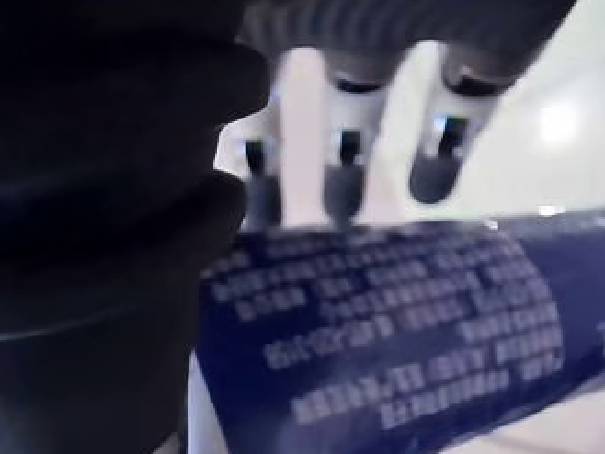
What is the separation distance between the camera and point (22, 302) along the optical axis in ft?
0.178

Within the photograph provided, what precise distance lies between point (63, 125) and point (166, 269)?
0.021m

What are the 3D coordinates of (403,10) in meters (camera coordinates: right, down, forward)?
(0.017, -0.035, 0.095)

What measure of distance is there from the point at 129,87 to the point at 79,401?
0.038 metres

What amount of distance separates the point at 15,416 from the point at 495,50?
10.2 centimetres

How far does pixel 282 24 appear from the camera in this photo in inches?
3.93

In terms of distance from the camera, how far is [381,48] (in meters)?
0.107

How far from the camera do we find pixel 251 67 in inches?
2.67

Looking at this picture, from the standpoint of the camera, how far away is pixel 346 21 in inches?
3.86

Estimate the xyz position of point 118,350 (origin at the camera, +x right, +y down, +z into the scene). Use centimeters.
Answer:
(-2.3, 1.5, 6.7)

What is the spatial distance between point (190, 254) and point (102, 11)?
28mm

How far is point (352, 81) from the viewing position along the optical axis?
0.442ft

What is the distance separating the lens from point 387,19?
0.097 meters

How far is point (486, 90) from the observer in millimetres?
133

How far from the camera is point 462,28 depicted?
0.101 meters

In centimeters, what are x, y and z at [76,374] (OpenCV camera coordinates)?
(-2.7, 1.8, 6.5)
